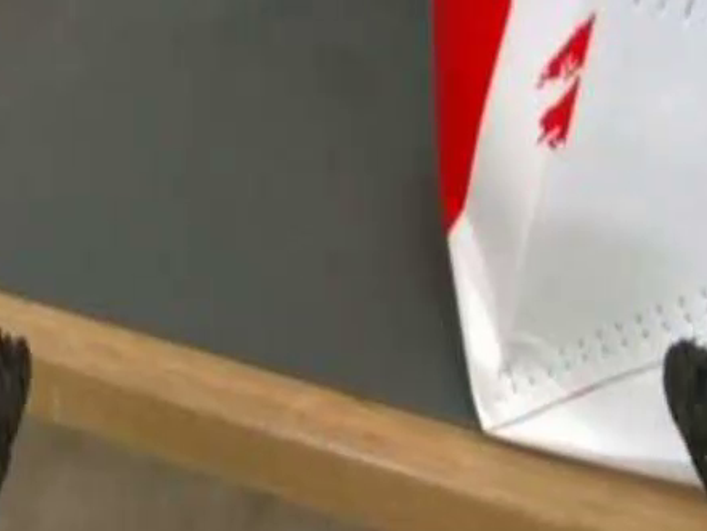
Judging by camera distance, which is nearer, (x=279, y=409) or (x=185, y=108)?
(x=279, y=409)

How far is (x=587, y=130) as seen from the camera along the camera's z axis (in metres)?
0.19

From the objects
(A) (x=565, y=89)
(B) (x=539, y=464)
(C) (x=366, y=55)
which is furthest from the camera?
(C) (x=366, y=55)

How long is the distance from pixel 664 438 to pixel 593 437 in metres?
0.02

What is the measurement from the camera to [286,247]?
0.27 metres

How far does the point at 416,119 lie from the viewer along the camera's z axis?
326mm

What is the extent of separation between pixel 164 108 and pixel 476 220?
0.15 m

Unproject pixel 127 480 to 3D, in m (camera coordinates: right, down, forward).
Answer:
(-0.325, 0.231, 1.083)

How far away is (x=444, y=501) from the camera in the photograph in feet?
0.76

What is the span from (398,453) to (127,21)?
0.21 meters

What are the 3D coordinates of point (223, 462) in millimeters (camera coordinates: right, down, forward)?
(-41, 47, 241)

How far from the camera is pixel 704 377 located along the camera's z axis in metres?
0.12

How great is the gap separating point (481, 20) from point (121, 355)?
0.425ft

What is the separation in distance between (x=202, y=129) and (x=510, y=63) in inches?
5.75

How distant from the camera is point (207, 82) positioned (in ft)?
1.08

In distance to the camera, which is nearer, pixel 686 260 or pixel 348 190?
pixel 686 260

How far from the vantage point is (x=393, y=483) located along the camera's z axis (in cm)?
23.2

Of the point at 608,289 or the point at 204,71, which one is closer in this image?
the point at 608,289

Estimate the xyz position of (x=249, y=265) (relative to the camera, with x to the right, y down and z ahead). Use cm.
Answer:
(-3.6, 0.0, 26.8)

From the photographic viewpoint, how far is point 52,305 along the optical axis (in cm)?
24.8

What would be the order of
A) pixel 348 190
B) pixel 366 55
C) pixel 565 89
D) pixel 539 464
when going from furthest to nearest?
1. pixel 366 55
2. pixel 348 190
3. pixel 539 464
4. pixel 565 89

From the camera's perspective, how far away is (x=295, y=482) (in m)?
0.24

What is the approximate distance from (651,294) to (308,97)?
0.552ft
